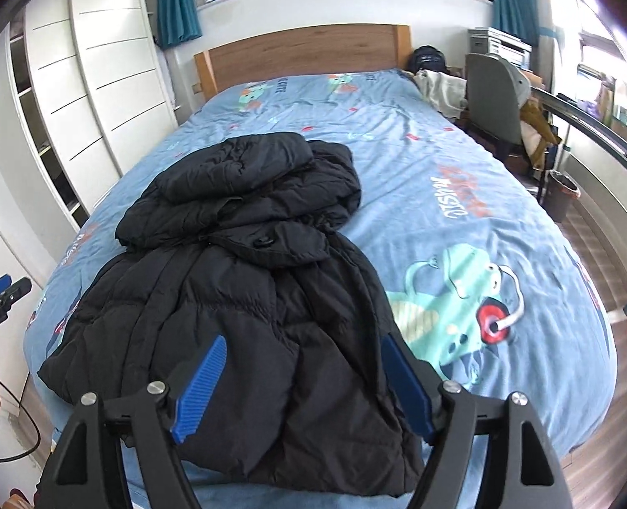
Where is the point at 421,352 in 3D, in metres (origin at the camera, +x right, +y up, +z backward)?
(0.123, -0.109, -0.256)

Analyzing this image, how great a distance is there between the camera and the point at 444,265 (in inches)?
13.09

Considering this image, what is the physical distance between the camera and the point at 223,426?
165 mm

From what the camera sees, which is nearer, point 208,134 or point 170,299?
point 170,299

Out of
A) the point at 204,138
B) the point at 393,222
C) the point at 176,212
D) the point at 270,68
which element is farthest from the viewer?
the point at 270,68

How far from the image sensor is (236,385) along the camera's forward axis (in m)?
0.197

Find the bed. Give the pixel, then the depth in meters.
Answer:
(453, 203), 0.435 meters

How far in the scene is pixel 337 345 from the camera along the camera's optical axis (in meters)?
0.252

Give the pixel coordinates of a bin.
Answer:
(562, 194)

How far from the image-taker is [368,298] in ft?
0.879

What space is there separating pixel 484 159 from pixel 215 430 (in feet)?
2.764

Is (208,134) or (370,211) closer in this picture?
(370,211)

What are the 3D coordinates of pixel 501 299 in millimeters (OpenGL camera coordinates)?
(269, -60, -288)

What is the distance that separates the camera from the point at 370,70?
1.416 metres

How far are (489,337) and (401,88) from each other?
1.444 m

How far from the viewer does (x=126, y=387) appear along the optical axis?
20.2 cm

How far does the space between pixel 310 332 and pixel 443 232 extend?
0.273 m

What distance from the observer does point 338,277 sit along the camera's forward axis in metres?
0.302

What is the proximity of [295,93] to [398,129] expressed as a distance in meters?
0.826
